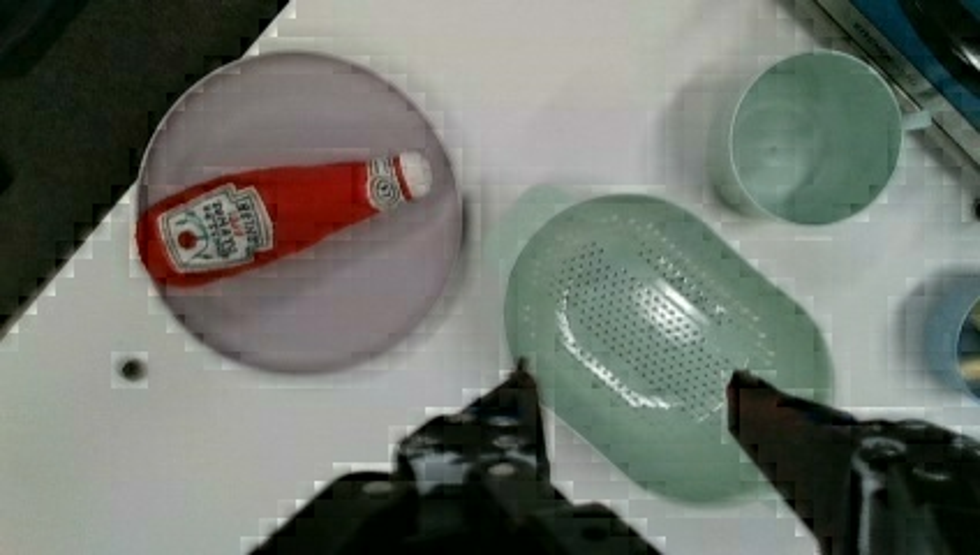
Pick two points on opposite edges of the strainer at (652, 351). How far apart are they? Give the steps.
True size ≈ 17.9 cm
Opposite edges: (583, 433), (736, 254)
Apparent size = √((736 - 583)² + (433 - 254)²) = 235 px
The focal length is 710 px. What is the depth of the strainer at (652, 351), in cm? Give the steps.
Distance = focal length · true size / apparent size = 710 · 17.9 / 235 = 54.1 cm
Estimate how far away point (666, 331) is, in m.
0.556
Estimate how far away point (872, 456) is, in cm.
12.1
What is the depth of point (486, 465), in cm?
11.1
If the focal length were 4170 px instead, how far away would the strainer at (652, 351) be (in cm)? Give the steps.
Distance = focal length · true size / apparent size = 4170 · 17.9 / 235 = 317.6 cm
